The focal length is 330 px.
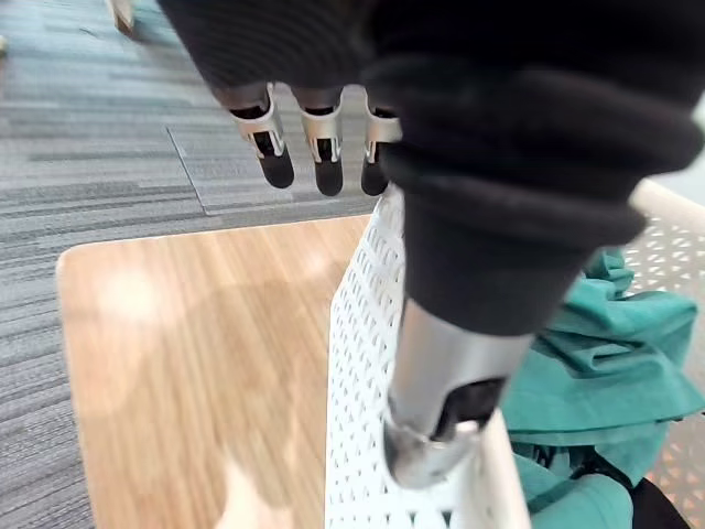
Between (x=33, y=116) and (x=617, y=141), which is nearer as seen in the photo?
(x=617, y=141)

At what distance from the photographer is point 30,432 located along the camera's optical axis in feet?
1.625

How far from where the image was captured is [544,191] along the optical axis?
0.043m

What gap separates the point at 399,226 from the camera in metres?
0.124

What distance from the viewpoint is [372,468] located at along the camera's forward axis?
0.104m

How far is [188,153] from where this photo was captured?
3.070ft

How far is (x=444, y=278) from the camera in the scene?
4.6 cm

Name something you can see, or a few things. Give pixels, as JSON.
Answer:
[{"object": "board", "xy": [197, 353]}]

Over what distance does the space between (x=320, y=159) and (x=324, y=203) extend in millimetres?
864

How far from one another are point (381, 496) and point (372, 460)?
0.011m

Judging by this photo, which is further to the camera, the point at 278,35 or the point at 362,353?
the point at 362,353

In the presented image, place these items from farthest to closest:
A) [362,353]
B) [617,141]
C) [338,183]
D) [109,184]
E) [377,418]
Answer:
1. [109,184]
2. [338,183]
3. [362,353]
4. [377,418]
5. [617,141]

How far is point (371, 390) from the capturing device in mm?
117

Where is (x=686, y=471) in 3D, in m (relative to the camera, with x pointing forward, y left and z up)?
(0.196, -0.199, -0.119)

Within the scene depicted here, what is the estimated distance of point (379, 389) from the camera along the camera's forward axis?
4.35 inches

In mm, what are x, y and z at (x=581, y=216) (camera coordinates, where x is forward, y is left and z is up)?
(42, -28, 7)

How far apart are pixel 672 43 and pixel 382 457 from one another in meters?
0.097

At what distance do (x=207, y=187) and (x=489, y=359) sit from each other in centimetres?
98.5
